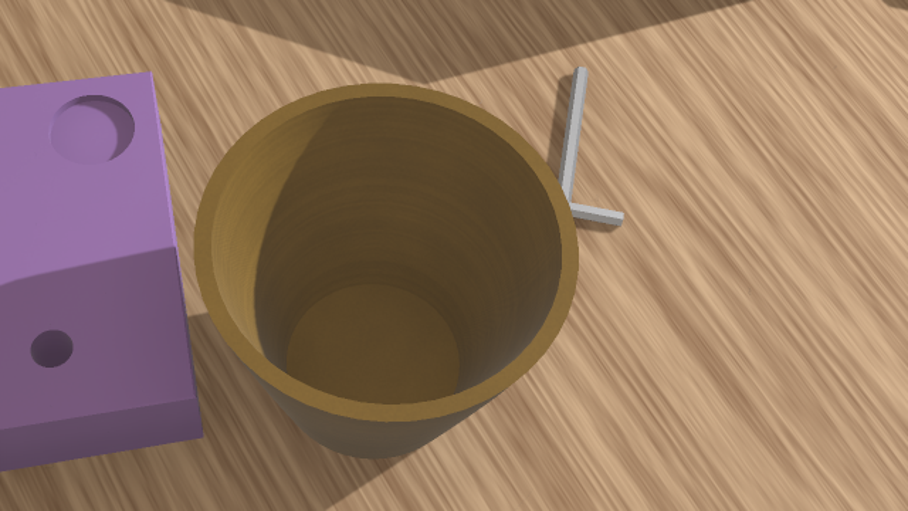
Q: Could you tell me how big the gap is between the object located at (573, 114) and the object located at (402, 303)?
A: 4.8 centimetres
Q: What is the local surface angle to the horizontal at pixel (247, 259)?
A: 77°
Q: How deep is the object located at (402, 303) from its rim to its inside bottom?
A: 7.3 centimetres
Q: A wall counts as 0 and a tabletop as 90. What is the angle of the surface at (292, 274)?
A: 14°
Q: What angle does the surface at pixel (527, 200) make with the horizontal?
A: 78°
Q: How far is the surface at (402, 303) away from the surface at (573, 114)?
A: 9.1 centimetres
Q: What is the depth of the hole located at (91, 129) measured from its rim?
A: 0.3 centimetres
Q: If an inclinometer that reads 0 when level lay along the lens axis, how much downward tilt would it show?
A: 61°
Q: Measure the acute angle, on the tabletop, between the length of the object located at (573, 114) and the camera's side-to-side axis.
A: 81°
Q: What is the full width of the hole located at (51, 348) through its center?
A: 1.1 centimetres
